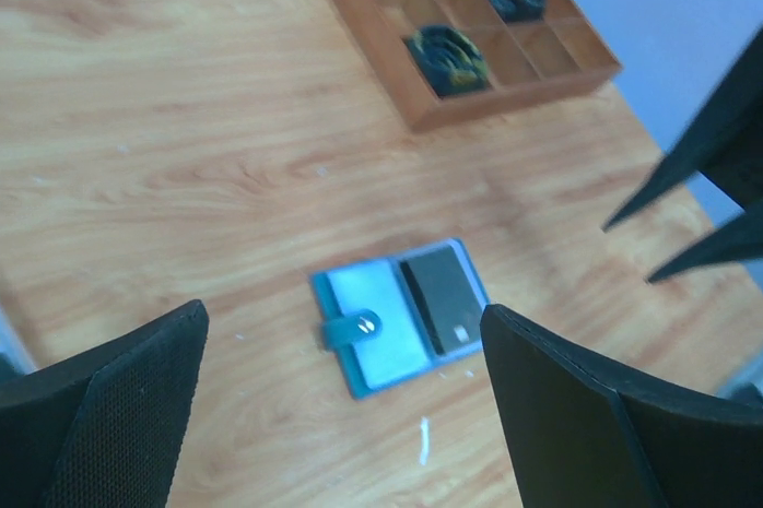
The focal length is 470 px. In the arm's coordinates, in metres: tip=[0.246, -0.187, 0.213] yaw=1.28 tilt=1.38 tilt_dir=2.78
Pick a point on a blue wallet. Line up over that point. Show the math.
Blue wallet: pixel (390, 338)
Spot straight below the gripper: (238, 410)
Offset right in the image ≈ 0.111 m
Offset up in the image ≈ 0.062 m
Image right, in the arm's axes = (cos(yaw), sin(yaw)) = (cos(1.28), sin(1.28)) = (0.287, 0.958)
Image up, in the arm's axes = (-sin(yaw), cos(yaw)) = (-0.958, 0.287)
Move = offset right * image right + offset up * image up = 0.111 * (0.287, 0.958) + 0.062 * (-0.958, 0.287) = (-0.028, 0.124) m
New position = tip + move = (0.246, -0.187) + (-0.028, 0.124) = (0.218, -0.063) m
Length of the move = sqrt((-0.028)^2 + 0.124^2) = 0.127 m
Already lined up (within 0.02 m)? 0.127 >= 0.02, so no
